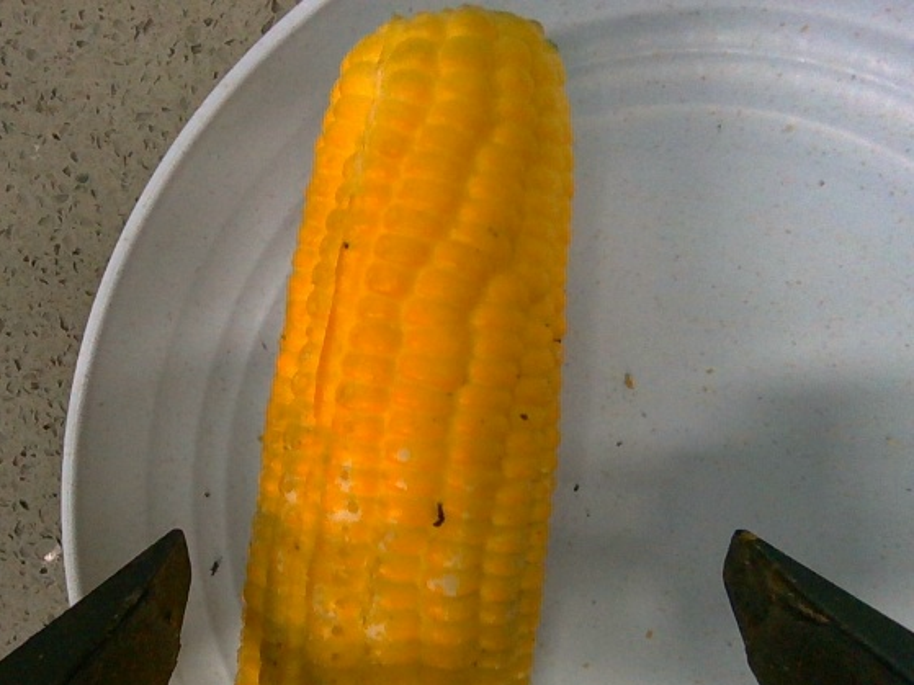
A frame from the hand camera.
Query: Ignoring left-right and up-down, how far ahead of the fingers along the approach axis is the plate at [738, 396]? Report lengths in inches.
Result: 1.3 in
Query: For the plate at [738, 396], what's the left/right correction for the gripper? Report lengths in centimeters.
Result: 5.9 cm right
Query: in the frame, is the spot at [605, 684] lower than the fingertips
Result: yes
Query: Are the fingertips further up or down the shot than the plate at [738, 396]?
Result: down
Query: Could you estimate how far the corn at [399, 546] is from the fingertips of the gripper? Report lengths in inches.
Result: 0.5 in
